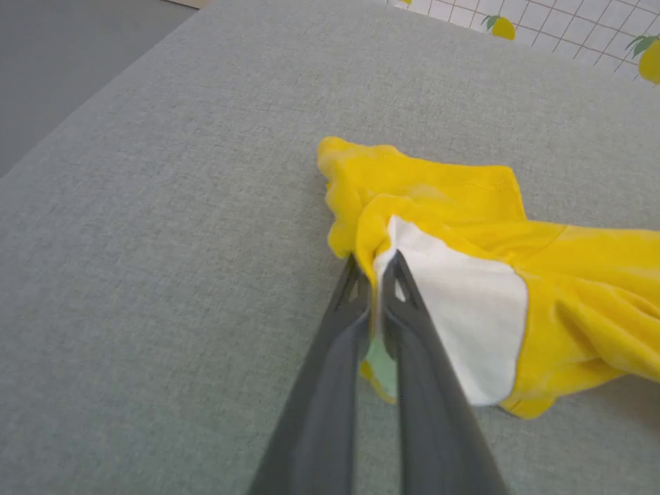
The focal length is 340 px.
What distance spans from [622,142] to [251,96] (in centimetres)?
27.5

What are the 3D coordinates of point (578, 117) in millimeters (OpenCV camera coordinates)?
(192, -101, 237)

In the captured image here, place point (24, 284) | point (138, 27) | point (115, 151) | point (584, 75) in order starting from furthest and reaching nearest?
point (138, 27) > point (584, 75) > point (115, 151) > point (24, 284)

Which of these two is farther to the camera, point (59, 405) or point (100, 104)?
point (100, 104)

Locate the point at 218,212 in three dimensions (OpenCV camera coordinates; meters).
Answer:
(-0.060, -0.020, 0.189)

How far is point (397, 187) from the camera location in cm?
18.0

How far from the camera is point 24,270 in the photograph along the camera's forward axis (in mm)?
176

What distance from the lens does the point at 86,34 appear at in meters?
0.896

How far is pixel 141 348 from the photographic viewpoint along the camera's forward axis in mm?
156

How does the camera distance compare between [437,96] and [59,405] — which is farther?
[437,96]

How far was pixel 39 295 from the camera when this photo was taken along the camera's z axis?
0.169 metres

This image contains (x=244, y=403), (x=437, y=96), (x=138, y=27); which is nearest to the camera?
(x=244, y=403)

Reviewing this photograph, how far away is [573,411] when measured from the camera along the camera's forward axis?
5.48 inches

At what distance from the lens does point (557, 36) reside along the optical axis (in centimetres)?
67.2

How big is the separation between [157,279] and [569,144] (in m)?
0.272

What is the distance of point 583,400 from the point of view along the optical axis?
0.141 metres

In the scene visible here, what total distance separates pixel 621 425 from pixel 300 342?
0.488ft

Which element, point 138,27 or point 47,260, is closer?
point 47,260

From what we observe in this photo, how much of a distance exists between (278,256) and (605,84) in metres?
0.326

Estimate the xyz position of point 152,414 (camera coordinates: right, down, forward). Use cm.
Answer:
(-7.1, 6.8, 14.4)

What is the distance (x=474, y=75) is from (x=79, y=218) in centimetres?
28.8

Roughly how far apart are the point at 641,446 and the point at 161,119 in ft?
1.044

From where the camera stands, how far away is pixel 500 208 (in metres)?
0.182
